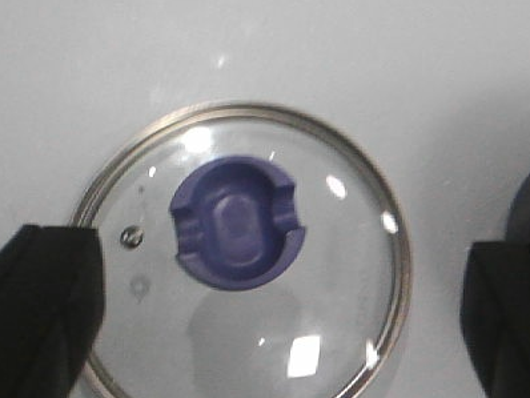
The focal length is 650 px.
Tell me the width of the purple-blue knob in the real world. In cm, please. Answer in JSON. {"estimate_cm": 5}
Distance between the lid at (248, 342) and the purple-blue knob at (233, 229) please
In cm, please. Answer in JSON. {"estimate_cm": 7}
